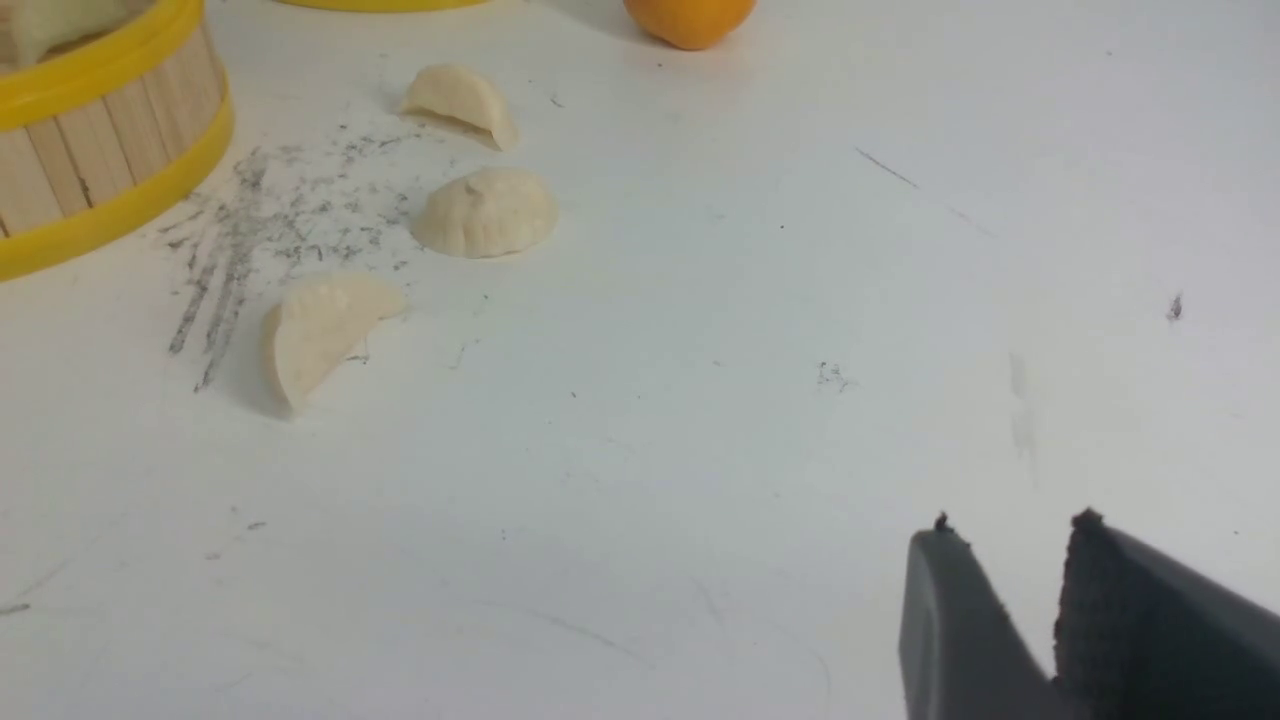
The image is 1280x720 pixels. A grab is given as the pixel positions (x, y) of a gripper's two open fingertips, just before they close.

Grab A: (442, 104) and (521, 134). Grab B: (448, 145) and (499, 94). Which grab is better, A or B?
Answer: B

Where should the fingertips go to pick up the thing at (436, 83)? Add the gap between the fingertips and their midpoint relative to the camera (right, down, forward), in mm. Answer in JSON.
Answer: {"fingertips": [[386, 89], [540, 127]], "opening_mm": 79, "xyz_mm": [-92, -125, 424]}

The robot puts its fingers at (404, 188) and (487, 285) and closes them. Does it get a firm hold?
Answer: No

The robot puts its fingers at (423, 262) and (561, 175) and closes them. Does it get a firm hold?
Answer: Yes

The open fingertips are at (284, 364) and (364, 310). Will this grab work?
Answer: No

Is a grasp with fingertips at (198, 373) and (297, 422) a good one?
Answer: No

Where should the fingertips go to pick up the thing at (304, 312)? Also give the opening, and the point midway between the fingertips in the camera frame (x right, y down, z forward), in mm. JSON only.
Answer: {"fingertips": [[225, 329], [395, 367]], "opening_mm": 60, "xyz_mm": [-115, -9, 299]}

